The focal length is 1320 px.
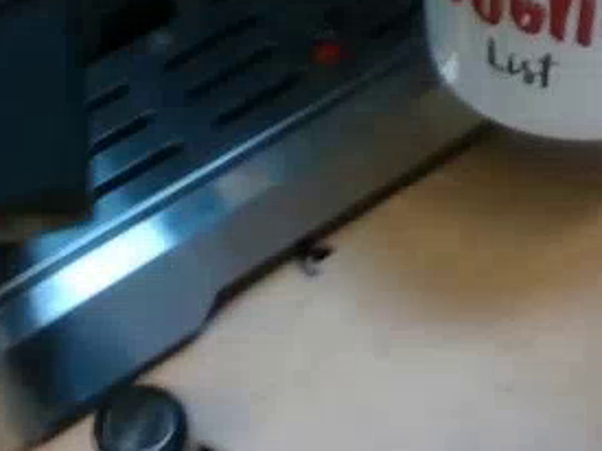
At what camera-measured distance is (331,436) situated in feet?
1.33

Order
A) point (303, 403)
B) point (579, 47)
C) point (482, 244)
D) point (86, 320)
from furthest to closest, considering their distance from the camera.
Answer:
point (482, 244)
point (303, 403)
point (86, 320)
point (579, 47)

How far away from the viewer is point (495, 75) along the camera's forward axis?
0.33 m

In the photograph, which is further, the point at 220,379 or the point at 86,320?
the point at 220,379

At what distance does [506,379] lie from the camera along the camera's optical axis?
16.39 inches

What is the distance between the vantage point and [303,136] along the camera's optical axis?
40.8 centimetres

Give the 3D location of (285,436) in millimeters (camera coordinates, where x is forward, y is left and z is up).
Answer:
(408, 5, -64)

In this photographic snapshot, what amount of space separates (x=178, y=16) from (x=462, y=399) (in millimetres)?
156

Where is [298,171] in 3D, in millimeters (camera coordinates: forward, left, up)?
(405, 1, 16)

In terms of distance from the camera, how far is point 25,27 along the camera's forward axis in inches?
9.72

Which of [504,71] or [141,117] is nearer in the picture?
[504,71]

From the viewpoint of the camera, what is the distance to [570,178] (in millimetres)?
462

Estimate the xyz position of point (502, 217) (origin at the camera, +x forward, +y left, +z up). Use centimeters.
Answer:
(45.3, -6.9, 0.3)

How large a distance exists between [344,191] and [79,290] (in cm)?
9.4

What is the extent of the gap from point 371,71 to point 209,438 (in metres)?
0.12

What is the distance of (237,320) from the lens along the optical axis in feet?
1.42

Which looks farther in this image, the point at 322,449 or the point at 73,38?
the point at 322,449

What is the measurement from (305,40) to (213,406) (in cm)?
12.1

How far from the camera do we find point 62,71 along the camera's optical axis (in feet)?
0.79

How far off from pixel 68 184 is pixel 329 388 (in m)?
0.20

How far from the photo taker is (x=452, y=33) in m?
0.33

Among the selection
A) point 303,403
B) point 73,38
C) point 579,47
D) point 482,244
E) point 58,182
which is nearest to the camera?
point 58,182

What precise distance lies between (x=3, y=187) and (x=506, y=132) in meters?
0.28
